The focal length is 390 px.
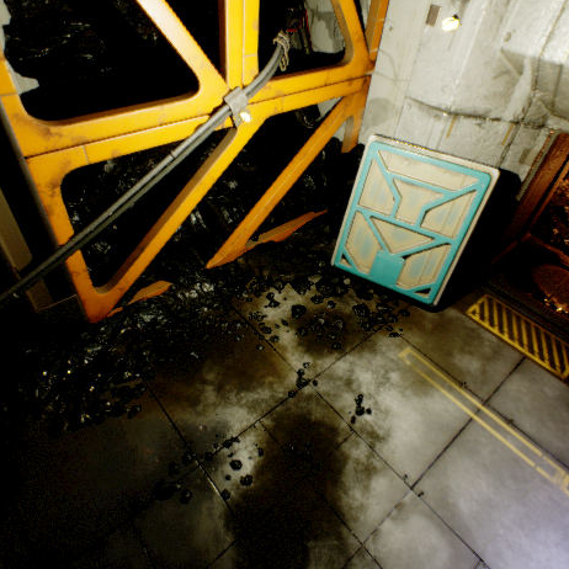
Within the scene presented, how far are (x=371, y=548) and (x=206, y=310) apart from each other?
10.7 feet

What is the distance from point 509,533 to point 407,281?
302cm

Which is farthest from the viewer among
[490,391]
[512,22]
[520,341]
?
[520,341]

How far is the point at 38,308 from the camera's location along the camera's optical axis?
4.35 meters

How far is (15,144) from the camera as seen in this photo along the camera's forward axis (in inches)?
123

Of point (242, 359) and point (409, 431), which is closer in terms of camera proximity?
point (409, 431)

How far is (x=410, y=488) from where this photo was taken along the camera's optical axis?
4.04 meters

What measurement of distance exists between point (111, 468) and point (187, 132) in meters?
3.53

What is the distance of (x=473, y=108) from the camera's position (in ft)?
15.1

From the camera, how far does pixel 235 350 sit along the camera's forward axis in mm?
5011

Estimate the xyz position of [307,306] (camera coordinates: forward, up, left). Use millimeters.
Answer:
(5655, -305, -312)

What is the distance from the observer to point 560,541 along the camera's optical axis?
12.6 feet

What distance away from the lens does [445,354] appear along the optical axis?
5.26 metres

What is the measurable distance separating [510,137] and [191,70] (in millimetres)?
3759

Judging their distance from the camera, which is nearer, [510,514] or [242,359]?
[510,514]

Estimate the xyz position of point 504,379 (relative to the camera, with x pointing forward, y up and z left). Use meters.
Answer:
(5.05, -1.19, -2.74)

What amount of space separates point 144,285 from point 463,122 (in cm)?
453

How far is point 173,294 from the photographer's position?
212 inches

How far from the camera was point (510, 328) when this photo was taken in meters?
5.62

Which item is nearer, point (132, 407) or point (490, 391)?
point (132, 407)

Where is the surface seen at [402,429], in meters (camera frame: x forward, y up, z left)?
(4.46, -1.60, -1.30)

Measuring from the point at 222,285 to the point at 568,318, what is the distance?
16.3ft

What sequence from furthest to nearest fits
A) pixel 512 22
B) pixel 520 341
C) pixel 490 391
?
1. pixel 520 341
2. pixel 490 391
3. pixel 512 22
